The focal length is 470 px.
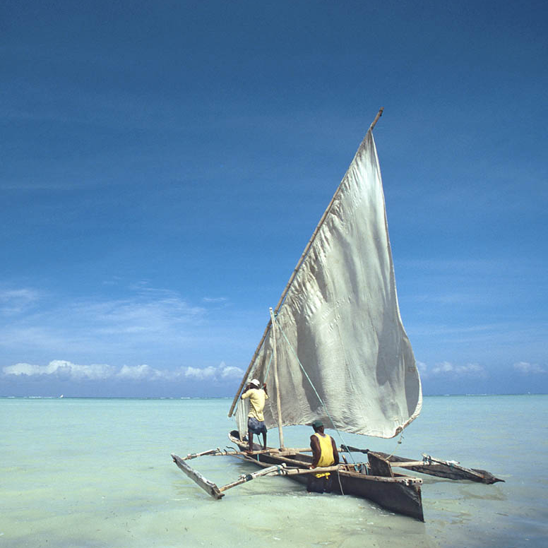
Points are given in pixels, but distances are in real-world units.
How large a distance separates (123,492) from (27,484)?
277 cm

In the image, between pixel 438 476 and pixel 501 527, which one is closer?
pixel 501 527

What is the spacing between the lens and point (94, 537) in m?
7.57

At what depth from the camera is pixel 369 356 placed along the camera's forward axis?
405 inches

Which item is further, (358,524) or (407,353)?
(407,353)

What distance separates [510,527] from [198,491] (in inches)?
254

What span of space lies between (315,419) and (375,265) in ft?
13.7

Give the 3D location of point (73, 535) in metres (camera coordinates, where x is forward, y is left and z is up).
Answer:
(7.64, 3.24, -4.23)

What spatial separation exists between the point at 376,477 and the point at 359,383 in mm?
2247

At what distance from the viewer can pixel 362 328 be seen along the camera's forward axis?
10439 mm

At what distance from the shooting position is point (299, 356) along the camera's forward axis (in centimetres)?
1177

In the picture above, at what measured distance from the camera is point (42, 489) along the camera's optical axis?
11119 millimetres

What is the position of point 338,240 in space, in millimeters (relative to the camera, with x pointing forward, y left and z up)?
(11086, -1521, 786)

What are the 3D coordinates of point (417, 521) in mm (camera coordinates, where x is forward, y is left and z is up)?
(7873, -2404, -4139)

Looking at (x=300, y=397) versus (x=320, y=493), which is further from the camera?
(x=300, y=397)

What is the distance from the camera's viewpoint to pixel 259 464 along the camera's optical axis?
12080 millimetres

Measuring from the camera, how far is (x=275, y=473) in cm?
963

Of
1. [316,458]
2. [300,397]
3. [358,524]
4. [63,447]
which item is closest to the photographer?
[358,524]

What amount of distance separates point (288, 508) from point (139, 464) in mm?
7776

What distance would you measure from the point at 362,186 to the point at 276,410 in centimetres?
655

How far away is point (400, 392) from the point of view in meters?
10.0

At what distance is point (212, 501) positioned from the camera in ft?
31.6

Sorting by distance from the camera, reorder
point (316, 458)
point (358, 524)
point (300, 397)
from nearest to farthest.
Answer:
point (358, 524) → point (316, 458) → point (300, 397)
